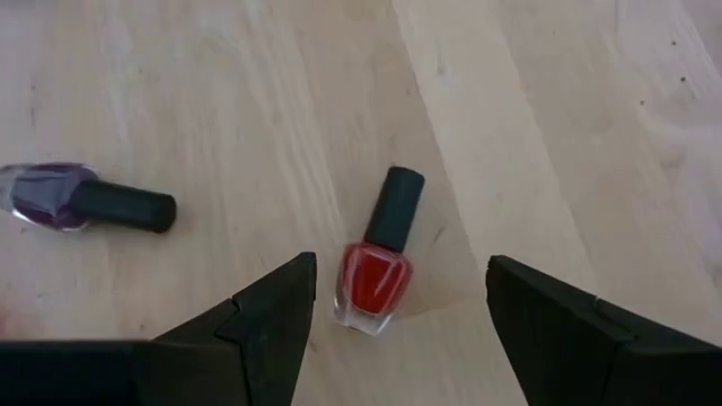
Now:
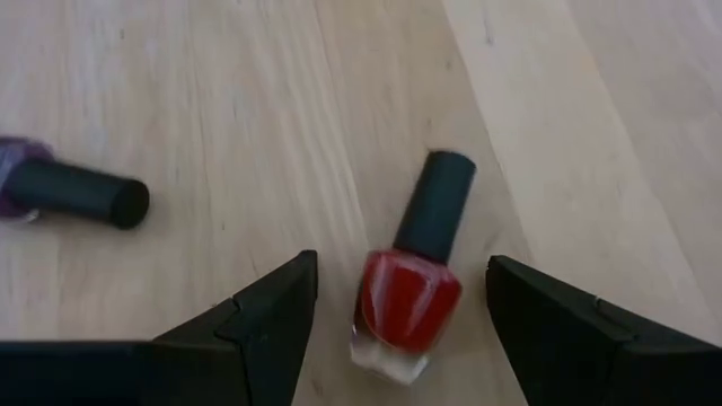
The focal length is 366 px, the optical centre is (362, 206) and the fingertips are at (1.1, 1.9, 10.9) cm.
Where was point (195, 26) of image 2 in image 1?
[201, 63]
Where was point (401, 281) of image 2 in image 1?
[370, 266]
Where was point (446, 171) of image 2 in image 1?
[402, 184]
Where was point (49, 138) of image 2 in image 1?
[91, 163]
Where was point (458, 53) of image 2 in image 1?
[416, 84]
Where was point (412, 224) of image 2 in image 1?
[377, 225]
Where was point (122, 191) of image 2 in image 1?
[159, 205]
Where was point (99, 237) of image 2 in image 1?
[139, 239]
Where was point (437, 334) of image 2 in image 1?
[395, 302]
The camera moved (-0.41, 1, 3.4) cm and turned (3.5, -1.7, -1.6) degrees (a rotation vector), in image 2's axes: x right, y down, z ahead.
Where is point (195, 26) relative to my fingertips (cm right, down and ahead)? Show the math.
Same point in image 1: (201, 63)
Lens distortion: small
Without the rotation = (201, 63) rotated by (-3.5, 1.7, 1.6) degrees = (221, 86)
Disparity in y = 86 - 26 = 60 px
Pixels from centre = 86 - 206 = -120 px
Depth = (focal length · move down - pixels from centre · move ahead) / disparity = (366 · 1 - (-120) · 3.4) / 60 = (366 - (-408)) / 60 = 774 / 60 = 12.9 cm
Right of the camera = (x - centre x) · depth / focal length = (195 - 362) · 12.9 / 366 = -5.9 cm
Down from the camera = (y - centre y) · depth / focal length = (26 - 206) · 12.9 / 366 = -6.3 cm
From the fingertips = (right, down, depth) - fingertips = (-5.9, -6.3, 12.9) - (1.1, 1.9, 10.9) = (-7.0, -8.2, 2.0) cm
If I closed now, would that point be between the fingertips? no
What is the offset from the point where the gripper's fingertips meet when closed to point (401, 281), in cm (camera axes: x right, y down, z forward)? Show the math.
Same point in image 1: (370, 266)
Lens distortion: small
Without the rotation = (370, 266) rotated by (-3.5, 1.7, 1.6) degrees = (379, 290)
Disparity in x = 379 - 401 = -22 px
Pixels from centre = 379 - 362 = 17 px
Depth = (focal length · move right - pixels from centre · move ahead) / disparity = (366 · (-0.41) - 17 · 3.4) / (-22) = (-150.06 - 57.8) / (-22) = -207.86 / (-22) = 9.4 cm
Right of the camera = (x - centre x) · depth / focal length = (401 - 362) · 9.4 / 366 = 1.0 cm
Down from the camera = (y - centre y) · depth / focal length = (281 - 206) · 9.4 / 366 = 1.9 cm
From the fingertips = (right, down, depth) - fingertips = (1.0, 1.9, 9.4) - (1.1, 1.9, 10.9) = (-0.1, 0.0, -1.5) cm
If I closed now, would that point be between the fingertips? yes
